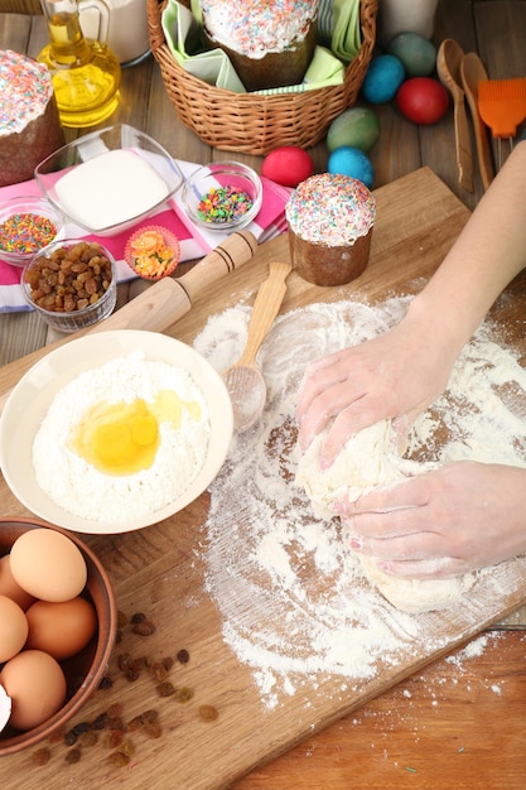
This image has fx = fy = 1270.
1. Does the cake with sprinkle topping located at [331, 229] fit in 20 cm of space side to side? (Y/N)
Y
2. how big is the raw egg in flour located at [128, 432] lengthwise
Measured along its longest side, the raw egg in flour located at [128, 432] is about 12 cm.
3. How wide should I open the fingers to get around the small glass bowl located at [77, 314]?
The width of the small glass bowl located at [77, 314] is 9 cm.
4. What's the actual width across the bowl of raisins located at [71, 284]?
For the bowl of raisins located at [71, 284], the width is 9 cm.
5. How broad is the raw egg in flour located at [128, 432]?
Side to side, the width of the raw egg in flour located at [128, 432] is about 7 cm.
